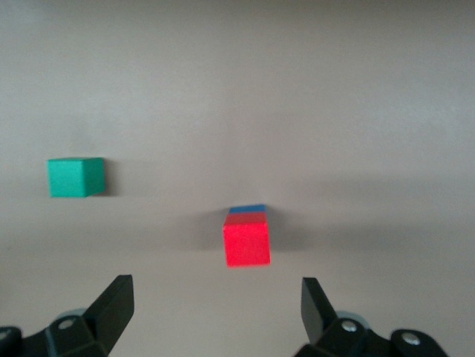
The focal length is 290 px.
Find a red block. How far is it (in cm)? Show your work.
Position in the image: (245, 230)
Edges: (224, 241), (268, 238)
Apparent size = sqrt((268 - 224)^2 + (241 - 238)^2) = 44 px
Physical size: about 4.8 cm
Distance = focal length * physical size / apparent size = 290 * 4.8 / 44 = 31.6 cm
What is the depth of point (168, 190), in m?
0.410
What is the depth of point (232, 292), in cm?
42.6
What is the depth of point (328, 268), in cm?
41.2
